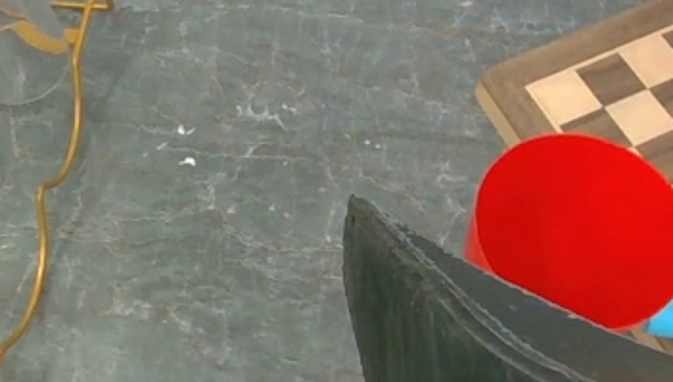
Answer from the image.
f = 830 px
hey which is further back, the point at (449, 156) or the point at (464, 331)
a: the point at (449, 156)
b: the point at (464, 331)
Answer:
a
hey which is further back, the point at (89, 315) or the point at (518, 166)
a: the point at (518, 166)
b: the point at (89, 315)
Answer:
b
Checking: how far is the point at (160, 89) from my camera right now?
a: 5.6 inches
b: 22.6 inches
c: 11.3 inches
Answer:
b
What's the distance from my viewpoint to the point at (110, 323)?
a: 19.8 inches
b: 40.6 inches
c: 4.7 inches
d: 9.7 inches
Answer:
a
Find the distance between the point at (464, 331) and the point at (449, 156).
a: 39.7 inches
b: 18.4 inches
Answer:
b
